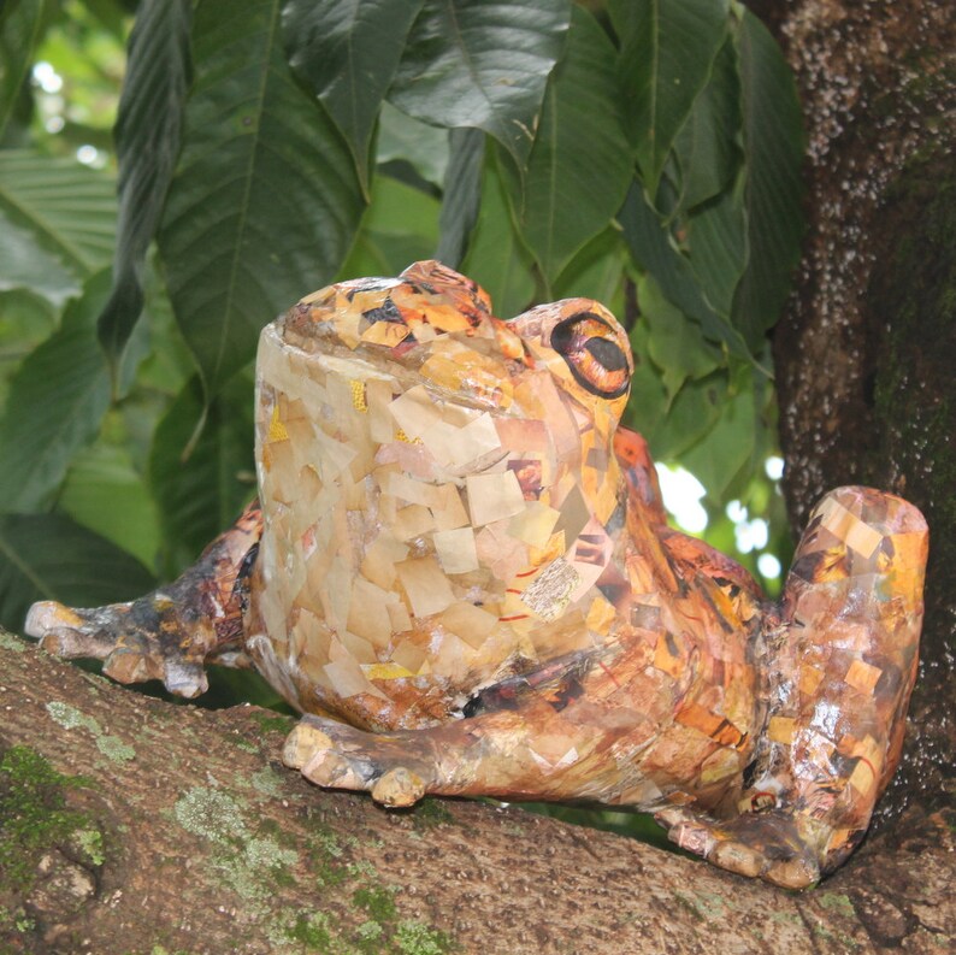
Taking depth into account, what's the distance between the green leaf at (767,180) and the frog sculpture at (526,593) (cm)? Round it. 34 centimetres
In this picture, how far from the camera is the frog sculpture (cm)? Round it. 81 centimetres
